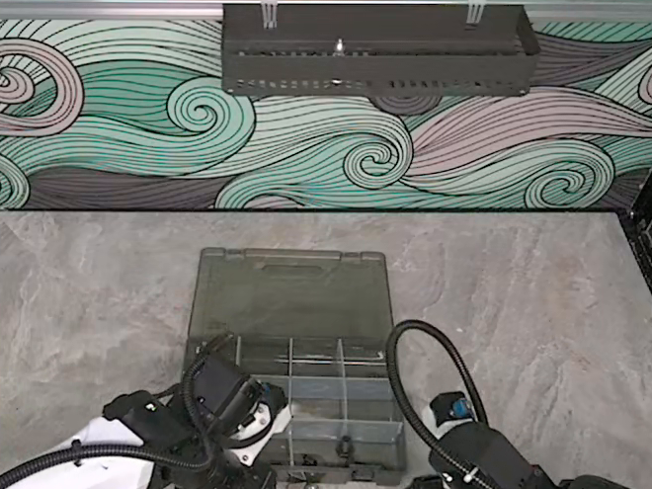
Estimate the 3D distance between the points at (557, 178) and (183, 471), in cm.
90.8
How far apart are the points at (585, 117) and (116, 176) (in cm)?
77.5
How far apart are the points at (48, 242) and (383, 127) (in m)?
0.584
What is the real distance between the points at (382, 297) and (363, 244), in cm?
12.8
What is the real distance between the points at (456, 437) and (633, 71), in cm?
73.0
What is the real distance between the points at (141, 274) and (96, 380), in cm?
20.0
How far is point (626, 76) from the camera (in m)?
1.079
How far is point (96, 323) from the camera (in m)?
1.089
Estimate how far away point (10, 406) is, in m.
0.996
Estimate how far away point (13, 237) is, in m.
1.204
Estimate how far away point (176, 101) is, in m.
1.116
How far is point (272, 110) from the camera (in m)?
1.118
